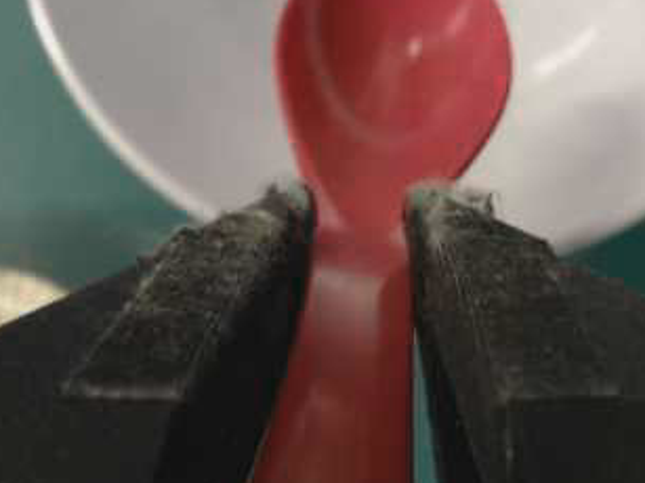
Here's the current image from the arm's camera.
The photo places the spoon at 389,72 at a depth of 17.5 cm.
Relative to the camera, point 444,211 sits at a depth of 13.6 cm.
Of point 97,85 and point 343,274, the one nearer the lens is point 343,274.
